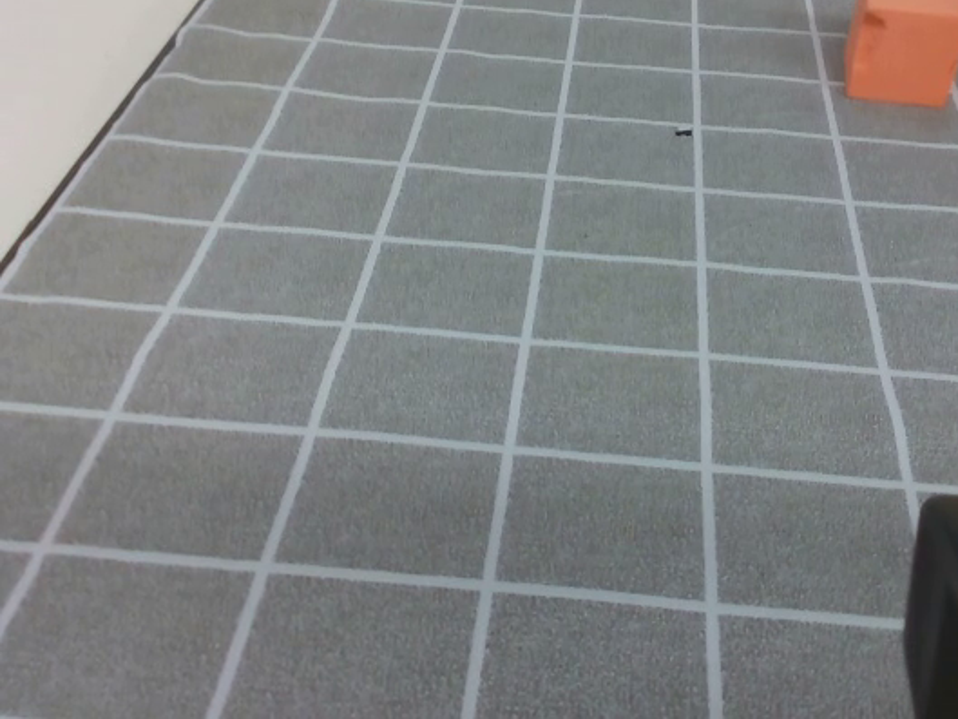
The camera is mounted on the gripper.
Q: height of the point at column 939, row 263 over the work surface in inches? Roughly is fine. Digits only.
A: 0
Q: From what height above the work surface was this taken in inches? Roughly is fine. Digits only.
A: 8
